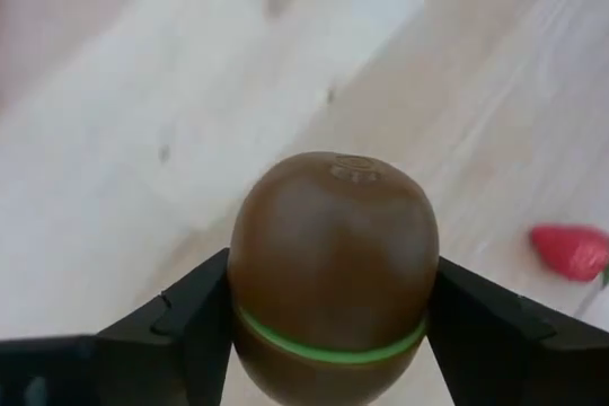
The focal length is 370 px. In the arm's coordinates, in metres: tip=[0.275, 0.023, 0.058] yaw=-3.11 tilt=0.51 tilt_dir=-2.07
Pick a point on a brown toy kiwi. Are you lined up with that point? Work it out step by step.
Brown toy kiwi: at (334, 259)
Going straight down, the gripper lands at: (334, 270)
Gap right in the image ≈ -0.013 m
Gap up in the image ≈ 0.004 m
Image right, in the arm's axes = (cos(yaw), sin(yaw)) = (cos(-3.11), sin(-3.11)) = (-1.000, -0.032)
Image up, in the arm's axes = (-sin(yaw), cos(yaw)) = (0.032, -1.000)
Move = gap right × image right + gap up × image up = -0.013 × (-1.000, -0.032) + 0.004 × (0.032, -1.000) = (0.013, -0.004) m
Target = tip + move = (0.275, 0.023) + (0.013, -0.004) = (0.288, 0.019) m
Distance to move = √(0.013² + (-0.004)²) = 0.014 m
Lined up (within 0.02 m)? 0.014 < 0.02, so yes
